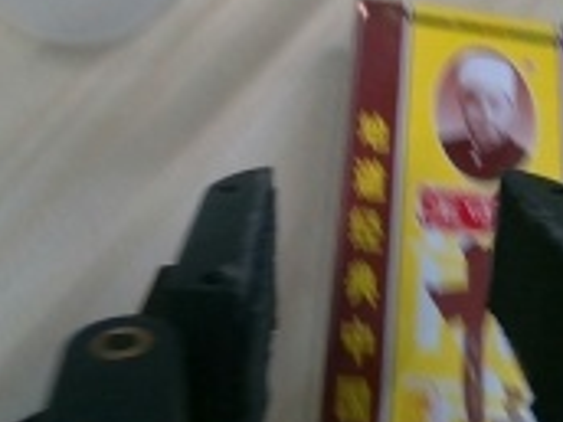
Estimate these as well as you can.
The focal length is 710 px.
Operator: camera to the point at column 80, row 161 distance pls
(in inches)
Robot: about 6.5 in
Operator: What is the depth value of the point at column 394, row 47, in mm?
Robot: about 152 mm
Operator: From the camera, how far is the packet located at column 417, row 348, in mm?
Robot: about 130 mm
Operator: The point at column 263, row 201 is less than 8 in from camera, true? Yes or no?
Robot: yes
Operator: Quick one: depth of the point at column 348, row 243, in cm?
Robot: about 13.7 cm
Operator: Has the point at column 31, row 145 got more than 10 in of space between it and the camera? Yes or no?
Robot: no
